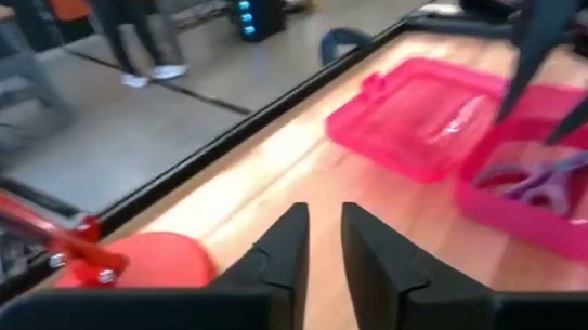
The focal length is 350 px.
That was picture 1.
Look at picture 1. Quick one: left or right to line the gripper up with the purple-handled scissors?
right
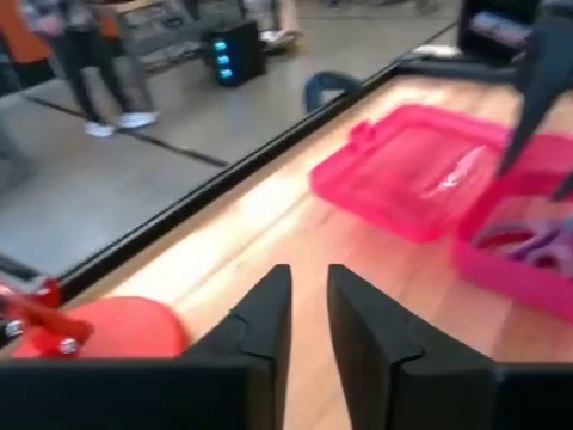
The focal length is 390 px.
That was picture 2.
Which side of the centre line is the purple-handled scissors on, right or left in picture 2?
right
